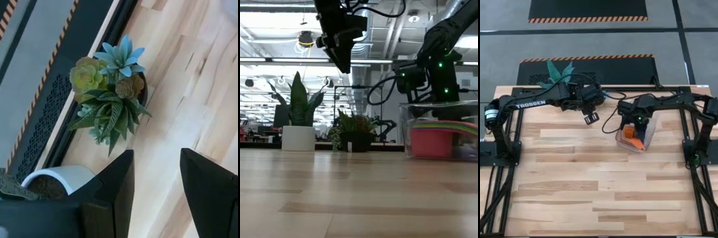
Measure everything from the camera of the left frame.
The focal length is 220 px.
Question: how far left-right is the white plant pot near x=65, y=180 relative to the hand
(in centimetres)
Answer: left: 10.6

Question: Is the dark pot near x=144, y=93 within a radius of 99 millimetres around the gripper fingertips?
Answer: No

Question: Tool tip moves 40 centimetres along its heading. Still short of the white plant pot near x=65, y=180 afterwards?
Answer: No

